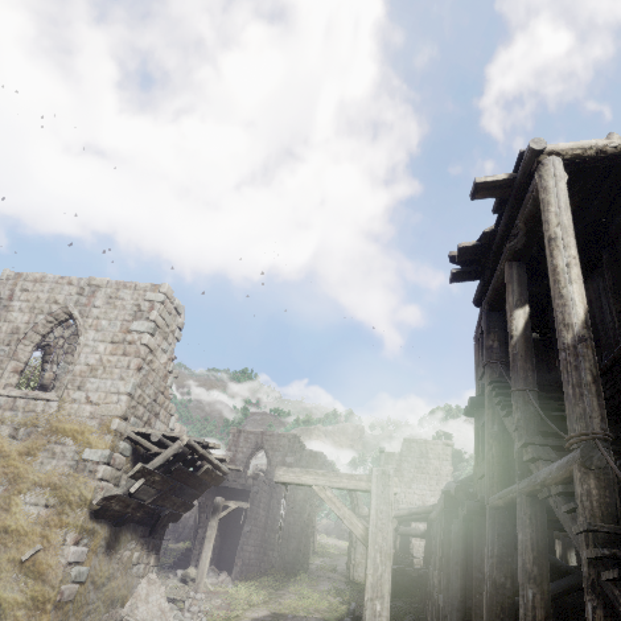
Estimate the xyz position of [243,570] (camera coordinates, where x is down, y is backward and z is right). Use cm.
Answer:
(1741, -2744, -440)

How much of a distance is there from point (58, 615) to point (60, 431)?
15.4 ft

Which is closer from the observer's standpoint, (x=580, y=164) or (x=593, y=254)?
(x=580, y=164)

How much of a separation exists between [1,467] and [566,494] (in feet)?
46.0

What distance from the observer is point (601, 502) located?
428 centimetres

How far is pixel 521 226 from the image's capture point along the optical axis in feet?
26.9

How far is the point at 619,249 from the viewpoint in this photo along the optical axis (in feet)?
28.0

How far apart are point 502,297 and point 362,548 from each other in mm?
27875

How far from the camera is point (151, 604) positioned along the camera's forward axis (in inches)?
564

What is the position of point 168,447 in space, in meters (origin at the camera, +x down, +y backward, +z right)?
(4.47, -13.71, -4.54)

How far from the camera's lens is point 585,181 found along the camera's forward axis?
7.96 metres

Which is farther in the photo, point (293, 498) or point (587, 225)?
point (293, 498)

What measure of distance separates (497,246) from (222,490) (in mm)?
29102

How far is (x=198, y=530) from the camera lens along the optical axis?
28471 millimetres

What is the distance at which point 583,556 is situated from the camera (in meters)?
4.21

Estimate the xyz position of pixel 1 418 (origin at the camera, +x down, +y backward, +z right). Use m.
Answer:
(3.26, -12.99, -9.07)

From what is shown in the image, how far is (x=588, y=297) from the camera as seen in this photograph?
9746mm

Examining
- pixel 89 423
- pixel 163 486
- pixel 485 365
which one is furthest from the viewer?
pixel 163 486

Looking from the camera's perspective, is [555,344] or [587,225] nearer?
[587,225]

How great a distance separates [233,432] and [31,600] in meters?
26.9

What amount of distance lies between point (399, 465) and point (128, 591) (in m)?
24.3

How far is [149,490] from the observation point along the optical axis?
43.3 ft

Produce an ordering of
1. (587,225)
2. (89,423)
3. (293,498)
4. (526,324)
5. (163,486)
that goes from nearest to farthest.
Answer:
(526,324) → (587,225) → (89,423) → (163,486) → (293,498)
